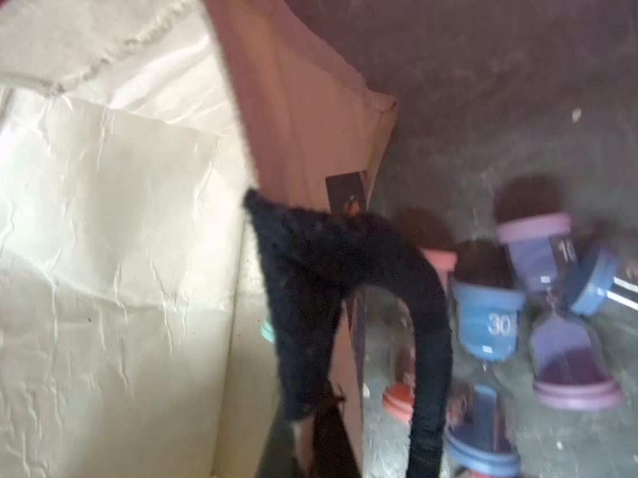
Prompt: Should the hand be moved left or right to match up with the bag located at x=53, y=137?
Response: left

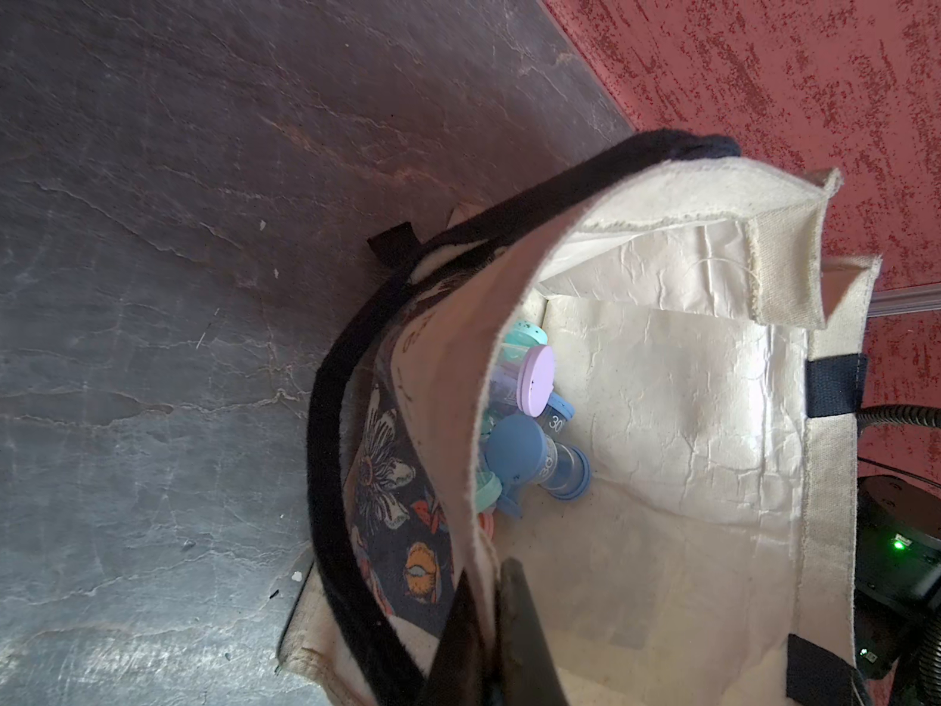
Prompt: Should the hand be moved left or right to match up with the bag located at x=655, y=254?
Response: right

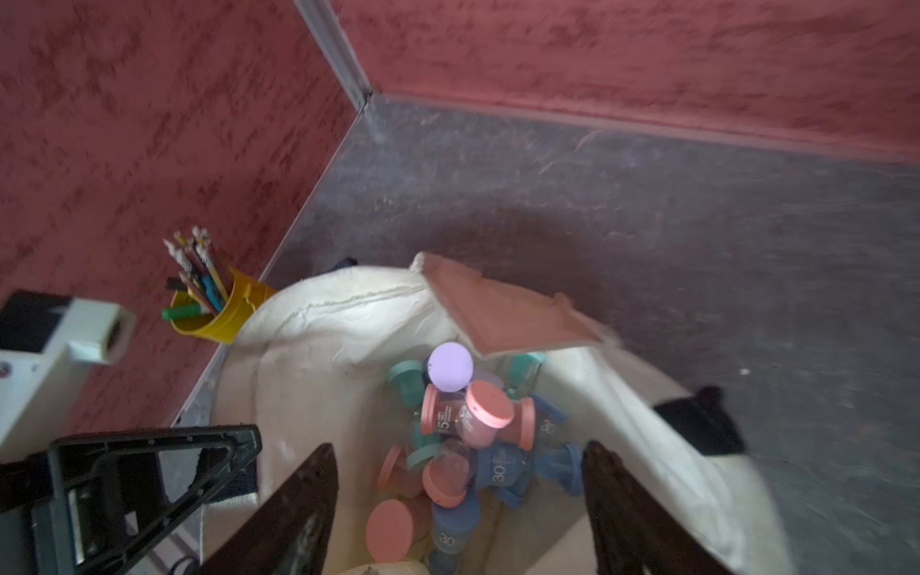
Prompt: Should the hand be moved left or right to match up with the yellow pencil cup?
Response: left

